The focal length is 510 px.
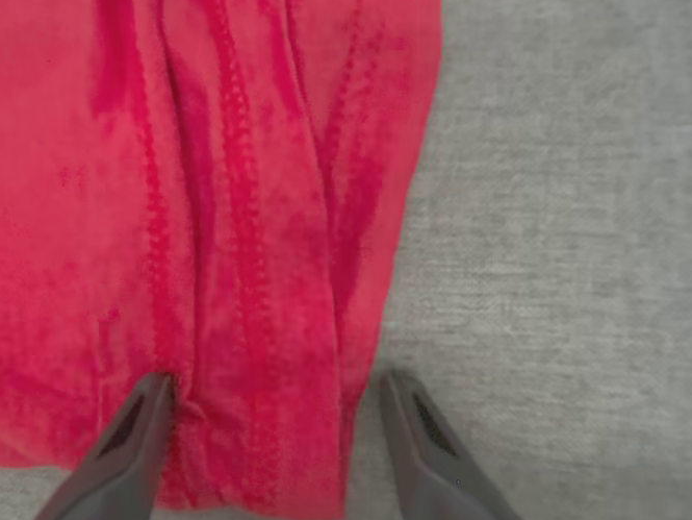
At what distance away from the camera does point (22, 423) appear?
0.314ft

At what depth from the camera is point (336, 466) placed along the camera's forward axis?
3.68 inches

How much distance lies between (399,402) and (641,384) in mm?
44

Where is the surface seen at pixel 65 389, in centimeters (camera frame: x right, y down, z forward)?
(-5.7, 2.7, 9.7)

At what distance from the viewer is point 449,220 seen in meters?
0.105

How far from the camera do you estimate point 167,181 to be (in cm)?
10.0

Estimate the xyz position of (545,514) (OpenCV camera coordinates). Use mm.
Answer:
(36, 46, 96)

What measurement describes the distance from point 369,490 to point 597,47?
0.318 feet

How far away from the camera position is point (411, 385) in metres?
0.097

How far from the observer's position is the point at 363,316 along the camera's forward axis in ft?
0.326

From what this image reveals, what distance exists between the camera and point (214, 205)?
0.101 metres

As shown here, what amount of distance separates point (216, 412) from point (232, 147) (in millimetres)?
52

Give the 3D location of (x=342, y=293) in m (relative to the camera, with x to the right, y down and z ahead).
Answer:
(-0.001, 0.007, 0.099)

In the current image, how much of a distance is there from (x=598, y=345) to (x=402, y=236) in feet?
0.133

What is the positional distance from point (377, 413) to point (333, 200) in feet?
0.136

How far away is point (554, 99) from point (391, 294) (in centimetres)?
5.0

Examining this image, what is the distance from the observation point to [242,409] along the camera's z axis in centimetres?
9.5

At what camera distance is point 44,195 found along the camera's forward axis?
0.103 meters
